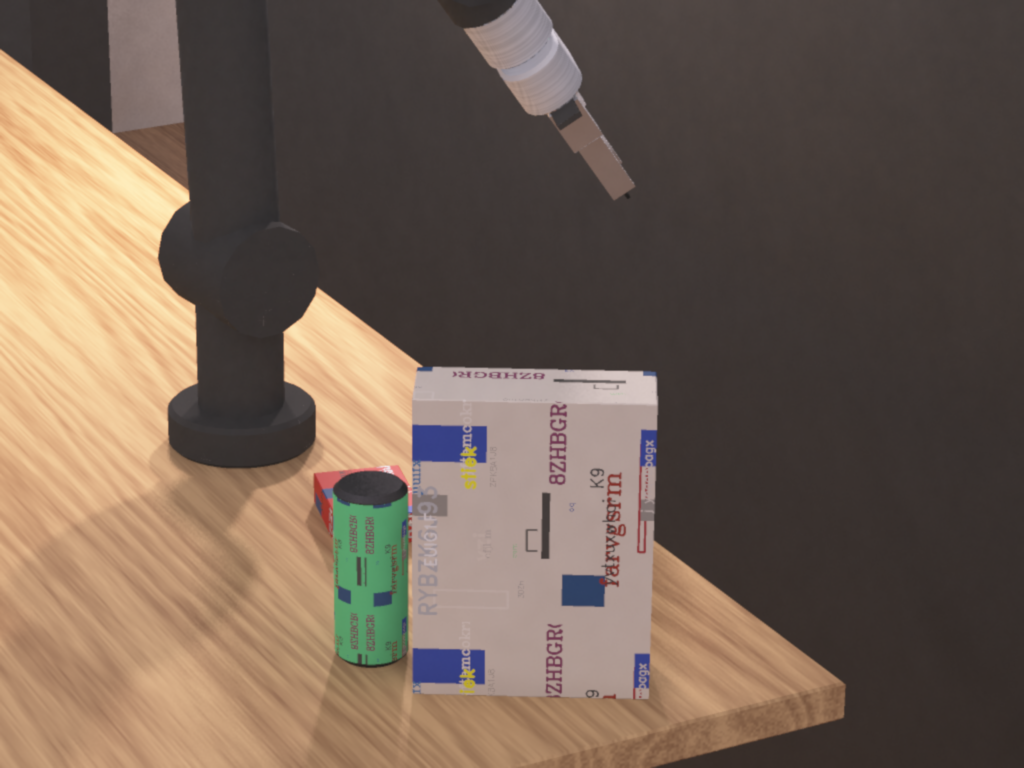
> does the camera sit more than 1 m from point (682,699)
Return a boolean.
true
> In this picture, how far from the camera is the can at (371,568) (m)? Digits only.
2.2
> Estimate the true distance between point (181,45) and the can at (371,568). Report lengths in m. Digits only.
0.5
